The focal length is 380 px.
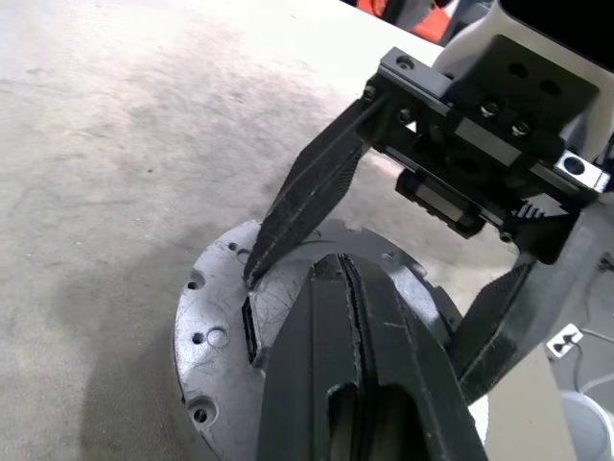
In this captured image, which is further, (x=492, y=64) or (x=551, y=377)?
(x=551, y=377)

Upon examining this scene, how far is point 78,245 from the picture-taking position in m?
0.130

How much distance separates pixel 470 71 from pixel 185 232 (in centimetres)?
11.5

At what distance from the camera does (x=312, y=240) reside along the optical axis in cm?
12.0

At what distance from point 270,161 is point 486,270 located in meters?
0.129

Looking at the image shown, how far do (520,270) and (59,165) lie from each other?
16.9 centimetres

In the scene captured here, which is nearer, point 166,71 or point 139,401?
point 139,401

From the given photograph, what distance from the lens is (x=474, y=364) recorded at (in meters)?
0.086

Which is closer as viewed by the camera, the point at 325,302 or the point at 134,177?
the point at 325,302

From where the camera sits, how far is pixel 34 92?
0.575ft

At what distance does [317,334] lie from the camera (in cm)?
6.4

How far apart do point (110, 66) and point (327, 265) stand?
19.5 cm

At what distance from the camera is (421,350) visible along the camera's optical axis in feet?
0.211

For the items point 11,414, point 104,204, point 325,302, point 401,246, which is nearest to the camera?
point 325,302

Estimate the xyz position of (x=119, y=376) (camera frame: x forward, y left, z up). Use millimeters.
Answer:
(107, 54, -42)

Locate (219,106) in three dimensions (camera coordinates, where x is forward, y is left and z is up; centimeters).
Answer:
(22.2, 5.2, 7.4)

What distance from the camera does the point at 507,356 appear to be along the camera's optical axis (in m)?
0.087

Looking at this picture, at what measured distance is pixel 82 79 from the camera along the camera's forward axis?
0.194 meters

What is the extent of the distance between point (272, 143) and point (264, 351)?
5.75 inches

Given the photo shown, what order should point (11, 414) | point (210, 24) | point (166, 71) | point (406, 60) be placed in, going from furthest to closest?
point (210, 24) > point (166, 71) > point (406, 60) > point (11, 414)

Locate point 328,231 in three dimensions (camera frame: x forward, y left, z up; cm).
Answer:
(12.5, -0.7, 0.0)

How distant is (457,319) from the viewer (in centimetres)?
11.5

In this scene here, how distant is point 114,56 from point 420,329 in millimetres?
234
